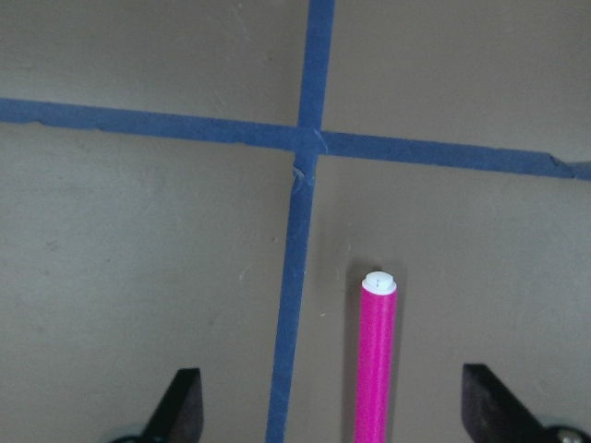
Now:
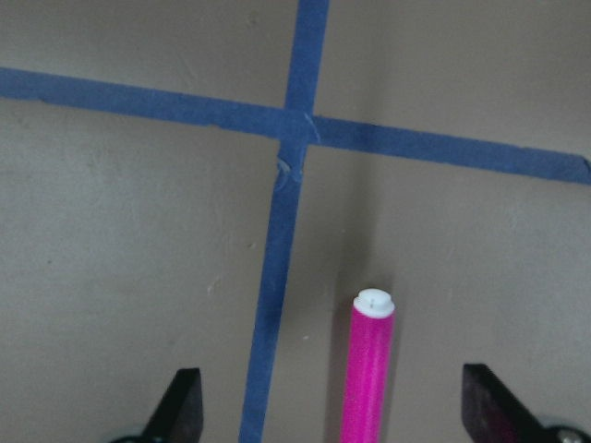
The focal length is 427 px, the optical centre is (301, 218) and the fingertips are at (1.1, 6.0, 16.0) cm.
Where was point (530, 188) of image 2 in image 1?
[505, 182]
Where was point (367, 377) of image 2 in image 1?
[376, 345]
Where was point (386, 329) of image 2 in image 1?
[390, 305]
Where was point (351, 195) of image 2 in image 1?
[355, 194]
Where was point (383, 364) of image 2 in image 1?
[389, 334]
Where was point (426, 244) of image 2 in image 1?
[420, 232]
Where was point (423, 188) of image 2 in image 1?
[415, 186]
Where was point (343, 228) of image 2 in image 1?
[351, 222]
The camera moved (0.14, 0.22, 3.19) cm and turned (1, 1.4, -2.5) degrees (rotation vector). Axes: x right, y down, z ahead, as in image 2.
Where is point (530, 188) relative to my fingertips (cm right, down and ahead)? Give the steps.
Match in image 1: (505, 182)
Lens distortion: small
Without the rotation = (505, 182) rotated by (-1, -1.4, 2.5) degrees = (493, 198)
Disparity in x = 493 − 530 = -37 px
Pixels from centre = 493 − 301 = 192 px
Depth = (focal length × move right − pixels from centre × move ahead) / disparity = (427 × 0.14 − 192 × 3.19) / (-37) = (59.78 − 612.48) / (-37) = -552.7 / (-37) = 14.9 cm
Right of the camera = (x − centre x) × depth / focal length = (530 − 301) × 14.9 / 427 = 8.0 cm
Down from the camera = (y − centre y) × depth / focal length = (188 − 218) × 14.9 / 427 = -1.0 cm
From the fingertips = (right, down, depth) − fingertips = (8.0, -1.0, 14.9) − (1.1, 6.0, 16.0) = (6.9, -7.0, -1.1) cm
Between the fingers? no
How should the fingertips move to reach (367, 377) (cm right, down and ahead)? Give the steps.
Match in image 1: (376, 345)
Lens distortion: small
Without the rotation = (376, 345) rotated by (-1, -1.4, 2.5) degrees = (360, 356)
Disparity in y = 356 − 377 = -21 px
Pixels from centre = 356 − 218 = 138 px
Depth = (focal length × move down − pixels from centre × move ahead) / disparity = (427 × 0.22 − 138 × 3.19) / (-21) = (93.94 − 440.22) / (-21) = -346.28 / (-21) = 16.5 cm
Right of the camera = (x − centre x) × depth / focal length = (367 − 301) × 16.5 / 427 = 2.6 cm
Down from the camera = (y − centre y) × depth / focal length = (377 − 218) × 16.5 / 427 = 6.1 cm
From the fingertips = (right, down, depth) − fingertips = (2.6, 6.1, 16.5) − (1.1, 6.0, 16.0) = (1.5, 0.1, 0.5) cm
Between the fingers? maybe
